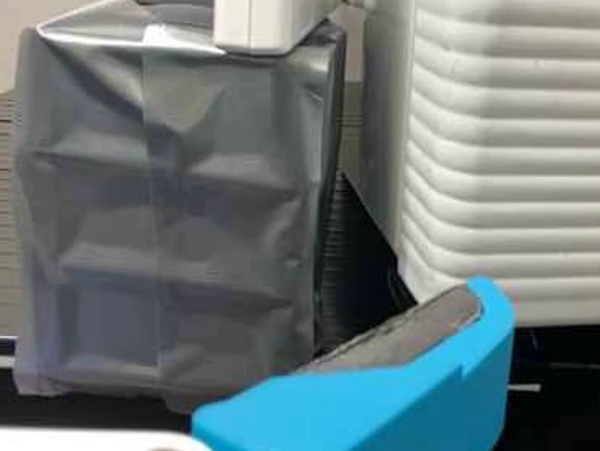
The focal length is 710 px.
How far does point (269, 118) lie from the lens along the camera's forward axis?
0.198m

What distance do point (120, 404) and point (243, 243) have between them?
0.091 meters

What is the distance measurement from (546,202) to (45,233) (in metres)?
0.144

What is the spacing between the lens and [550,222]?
0.603ft

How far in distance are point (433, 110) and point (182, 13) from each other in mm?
79

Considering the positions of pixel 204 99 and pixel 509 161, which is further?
pixel 204 99

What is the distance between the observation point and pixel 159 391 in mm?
241

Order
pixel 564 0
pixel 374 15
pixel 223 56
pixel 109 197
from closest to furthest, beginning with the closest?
pixel 564 0
pixel 223 56
pixel 109 197
pixel 374 15

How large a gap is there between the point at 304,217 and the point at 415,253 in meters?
0.034

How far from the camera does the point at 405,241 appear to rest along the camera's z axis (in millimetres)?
214

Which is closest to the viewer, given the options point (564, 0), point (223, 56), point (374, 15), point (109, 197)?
point (564, 0)

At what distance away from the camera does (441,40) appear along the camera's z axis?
0.584 feet

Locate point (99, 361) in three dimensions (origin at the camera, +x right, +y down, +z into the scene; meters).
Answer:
(-0.062, 0.043, 0.237)

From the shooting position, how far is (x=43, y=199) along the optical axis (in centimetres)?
21.7

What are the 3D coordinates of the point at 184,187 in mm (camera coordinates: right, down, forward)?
(-33, -11, 210)

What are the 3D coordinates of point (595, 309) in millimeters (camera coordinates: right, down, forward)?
(83, 24, 193)

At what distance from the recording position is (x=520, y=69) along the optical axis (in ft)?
0.558

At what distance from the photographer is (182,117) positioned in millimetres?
201

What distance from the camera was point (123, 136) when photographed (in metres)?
0.206

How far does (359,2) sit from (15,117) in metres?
0.135

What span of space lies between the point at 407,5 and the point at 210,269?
9.8cm

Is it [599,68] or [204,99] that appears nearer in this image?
[599,68]
